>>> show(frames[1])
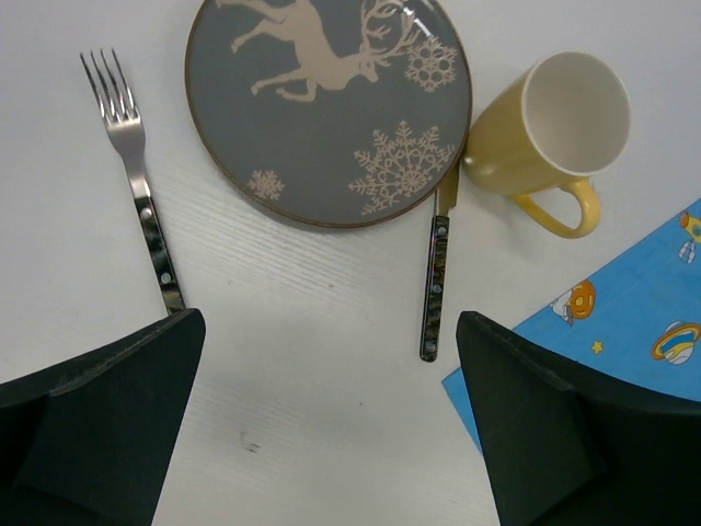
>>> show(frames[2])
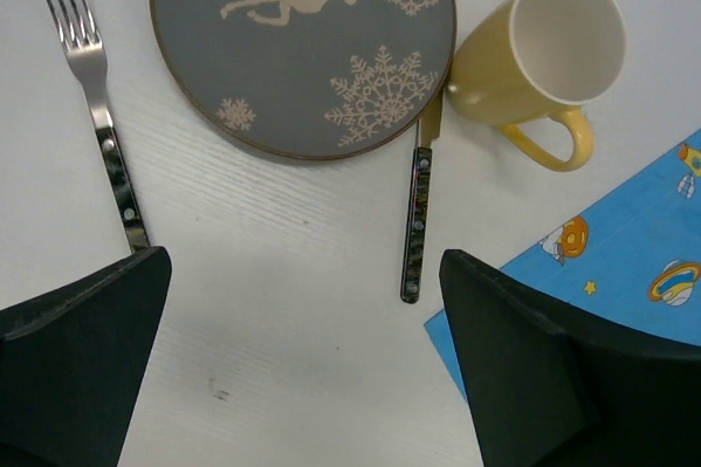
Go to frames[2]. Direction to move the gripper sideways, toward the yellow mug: right.
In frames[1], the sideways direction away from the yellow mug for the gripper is left.
